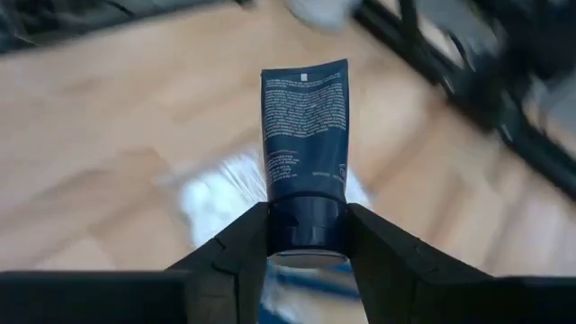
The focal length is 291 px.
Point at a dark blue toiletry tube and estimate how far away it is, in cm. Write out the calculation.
Position in the image: (304, 135)
Edge pixels: (265, 164), (346, 164)
Size in pixels = 346 - 265 = 81 px
True size ≈ 2.9 cm
Distance from the camera = focal length × true size / size in pixels = 291 × 2.9 / 81 = 10.4 cm
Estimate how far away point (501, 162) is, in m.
0.392
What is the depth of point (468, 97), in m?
0.412
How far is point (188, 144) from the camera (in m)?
0.273
